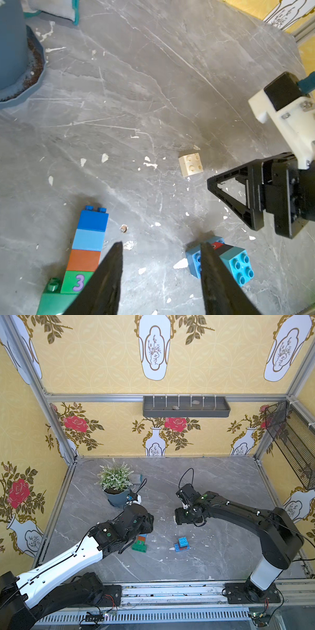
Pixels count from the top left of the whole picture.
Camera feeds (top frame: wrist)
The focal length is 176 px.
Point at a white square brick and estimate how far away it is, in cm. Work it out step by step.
Location: (191, 164)
Opposite edges: (180, 167), (201, 161)
Apparent size = sqrt((201 - 180)^2 + (167 - 161)^2) = 22 px
Real size: about 3.7 cm
Depth = focal length * real size / apparent size = 176 * 3.7 / 22 = 29.6 cm
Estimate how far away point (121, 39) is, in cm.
31.8
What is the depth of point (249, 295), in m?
0.297
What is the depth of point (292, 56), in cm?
58.8
